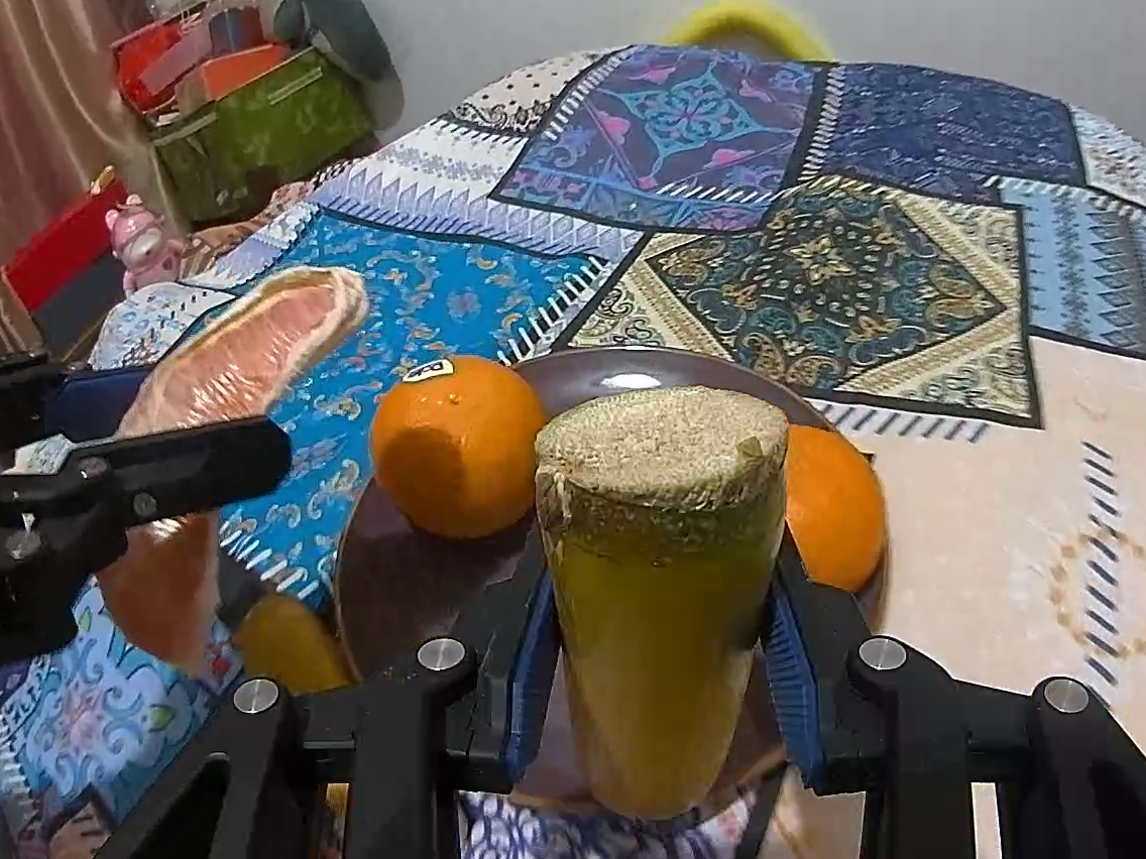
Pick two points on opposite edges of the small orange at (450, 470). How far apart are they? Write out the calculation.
True span ~ 6.4 cm
Endpoints: (441, 535), (467, 355)
Apparent span = sqrt((467 - 441)**2 + (535 - 355)**2) = 182 px
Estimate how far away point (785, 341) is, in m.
0.30
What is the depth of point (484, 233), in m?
0.40
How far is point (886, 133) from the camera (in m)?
0.40
